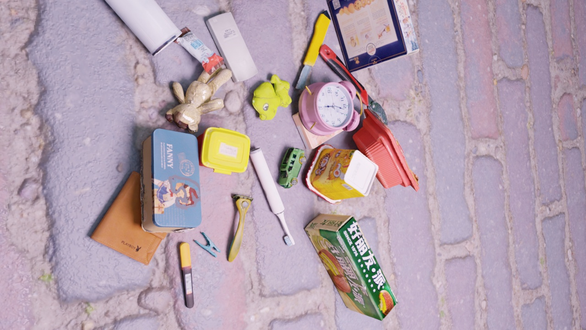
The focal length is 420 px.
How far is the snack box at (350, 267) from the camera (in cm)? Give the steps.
Edge pixels: (324, 214), (381, 320)
Real size across the view ~ 26.5 cm
Size in the image = sqrt((381 - 324)**2 + (320 - 214)**2) = 120 px
Distance = focal length * real size / size in the image = 420 * 26.5 / 120 = 92.8 cm
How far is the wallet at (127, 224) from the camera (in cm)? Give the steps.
Edge pixels: (139, 173), (96, 241)
Real size across the view ~ 13.9 cm
Size in the image = sqrt((139 - 96)**2 + (241 - 173)**2) = 80 px
Distance = focal length * real size / size in the image = 420 * 13.9 / 80 = 73.0 cm
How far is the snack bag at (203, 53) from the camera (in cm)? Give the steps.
Edge pixels: (181, 30), (220, 68)
Real size across the view ~ 10.2 cm
Size in the image = sqrt((220 - 181)**2 + (68 - 30)**2) = 54 px
Distance = focal length * real size / size in the image = 420 * 10.2 / 54 = 79.3 cm
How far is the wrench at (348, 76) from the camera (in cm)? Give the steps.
Edge pixels: (320, 47), (388, 122)
Real size across the view ~ 24.4 cm
Size in the image = sqrt((388 - 320)**2 + (122 - 47)**2) = 101 px
Distance = focal length * real size / size in the image = 420 * 24.4 / 101 = 101.5 cm
